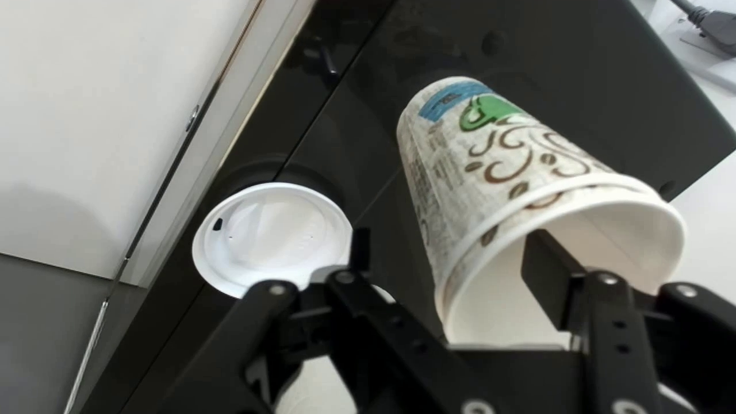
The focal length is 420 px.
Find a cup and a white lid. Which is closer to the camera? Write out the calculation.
Cup: pixel (494, 154), depth ~ 15.4 cm
White lid: pixel (276, 236), depth ~ 26.2 cm
Depths: 15.4 < 26.2
Answer: cup
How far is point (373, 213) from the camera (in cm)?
27.2
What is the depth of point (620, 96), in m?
0.253
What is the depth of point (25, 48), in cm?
44.0
